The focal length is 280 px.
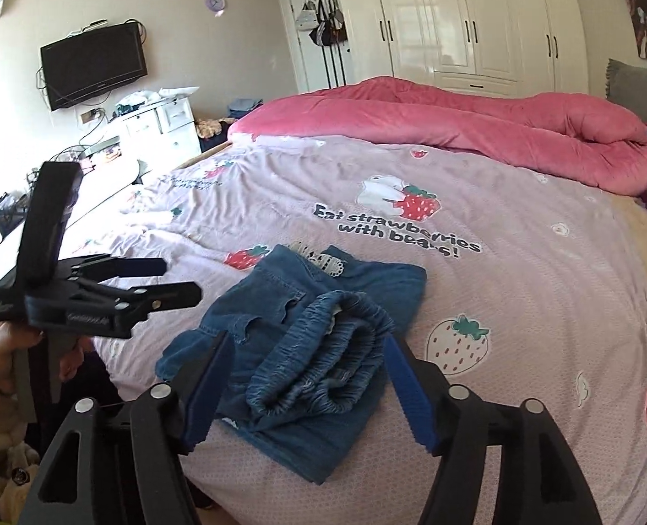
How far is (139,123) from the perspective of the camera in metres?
1.309

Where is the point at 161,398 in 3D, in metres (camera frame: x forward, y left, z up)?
(0.064, 0.046, -0.039)

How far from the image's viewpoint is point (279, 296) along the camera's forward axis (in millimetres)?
271

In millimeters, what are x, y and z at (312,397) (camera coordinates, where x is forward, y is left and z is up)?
(182, 7, -95)

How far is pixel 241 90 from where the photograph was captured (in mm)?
2388

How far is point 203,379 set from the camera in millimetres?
76

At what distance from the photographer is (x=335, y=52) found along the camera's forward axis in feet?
8.808

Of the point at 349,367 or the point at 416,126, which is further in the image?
the point at 416,126

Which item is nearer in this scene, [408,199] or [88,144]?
[408,199]

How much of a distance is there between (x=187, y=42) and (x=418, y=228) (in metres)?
2.546

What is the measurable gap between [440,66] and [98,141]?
2789 mm

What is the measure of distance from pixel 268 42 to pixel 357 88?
2.202 meters

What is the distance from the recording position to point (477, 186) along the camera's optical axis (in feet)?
1.508

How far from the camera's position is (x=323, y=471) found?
0.506 feet

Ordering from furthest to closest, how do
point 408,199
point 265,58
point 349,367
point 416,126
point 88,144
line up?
point 265,58, point 88,144, point 416,126, point 408,199, point 349,367

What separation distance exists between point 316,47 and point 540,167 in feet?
10.924

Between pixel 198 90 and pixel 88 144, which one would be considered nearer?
pixel 88 144

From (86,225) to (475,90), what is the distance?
310.3 cm

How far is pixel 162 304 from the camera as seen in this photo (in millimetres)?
161

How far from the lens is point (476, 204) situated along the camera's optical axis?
1.354ft

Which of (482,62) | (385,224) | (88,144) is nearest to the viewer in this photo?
(385,224)

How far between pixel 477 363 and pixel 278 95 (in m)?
3.446

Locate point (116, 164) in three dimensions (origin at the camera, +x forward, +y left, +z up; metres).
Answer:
(1.253, 1.208, 0.586)
